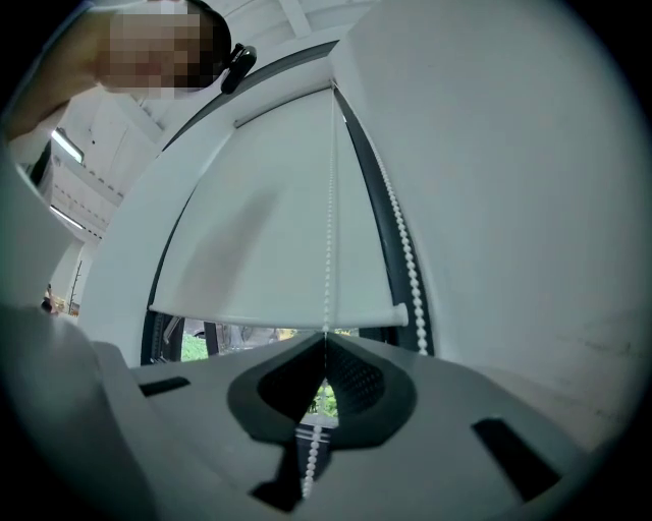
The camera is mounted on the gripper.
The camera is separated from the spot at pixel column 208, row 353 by 49.1 cm.
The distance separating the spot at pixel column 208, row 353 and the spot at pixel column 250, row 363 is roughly 72.4 cm.
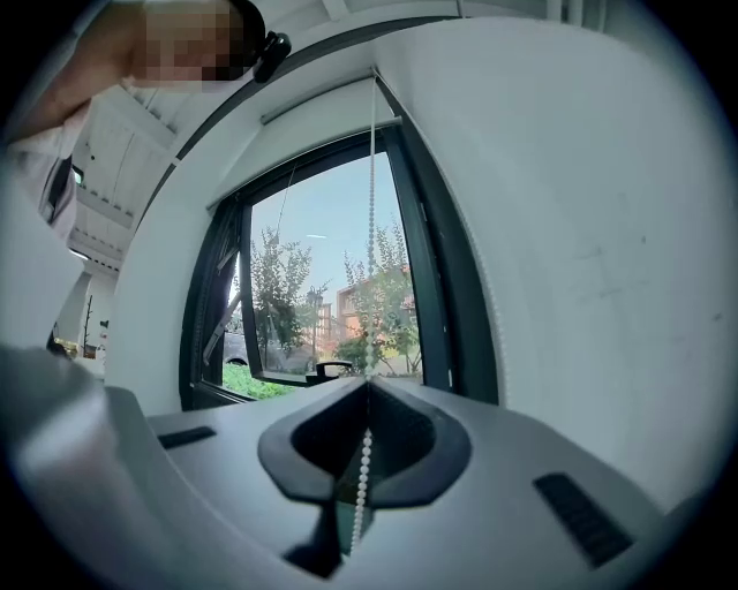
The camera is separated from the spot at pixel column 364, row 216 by 50.8 cm.
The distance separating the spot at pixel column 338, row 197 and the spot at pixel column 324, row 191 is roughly 6.9 cm.
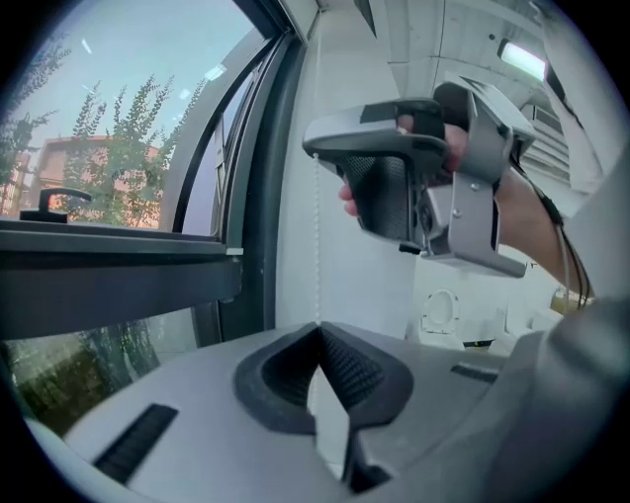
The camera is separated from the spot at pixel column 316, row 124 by 11.0 cm.
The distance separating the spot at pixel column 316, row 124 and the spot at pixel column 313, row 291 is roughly 22.8 cm.
